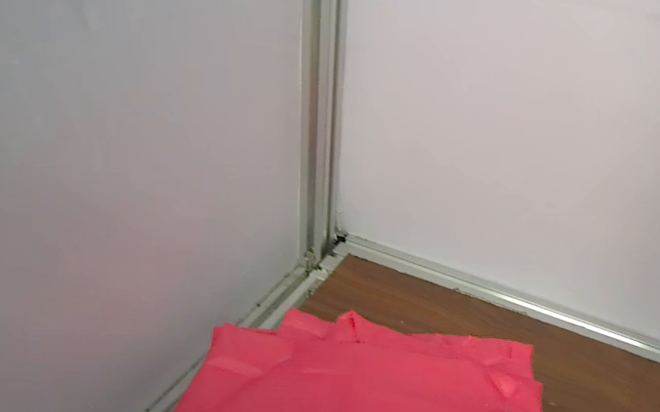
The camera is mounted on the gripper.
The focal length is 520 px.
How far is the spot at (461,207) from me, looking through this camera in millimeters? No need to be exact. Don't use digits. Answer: five hundred fifty-eight millimetres
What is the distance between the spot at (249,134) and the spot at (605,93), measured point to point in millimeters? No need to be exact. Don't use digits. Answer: three hundred twenty-three millimetres
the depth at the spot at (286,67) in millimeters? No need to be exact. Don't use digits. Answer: five hundred thirteen millimetres
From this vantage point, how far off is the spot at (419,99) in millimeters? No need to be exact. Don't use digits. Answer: five hundred thirty-five millimetres
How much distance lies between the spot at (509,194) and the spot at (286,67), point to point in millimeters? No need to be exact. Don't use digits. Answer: two hundred fifty-two millimetres
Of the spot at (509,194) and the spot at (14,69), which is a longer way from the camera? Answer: the spot at (509,194)
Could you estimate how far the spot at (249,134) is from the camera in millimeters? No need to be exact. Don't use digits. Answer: four hundred ninety-two millimetres
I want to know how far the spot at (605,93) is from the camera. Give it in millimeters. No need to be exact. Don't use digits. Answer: four hundred twenty-one millimetres
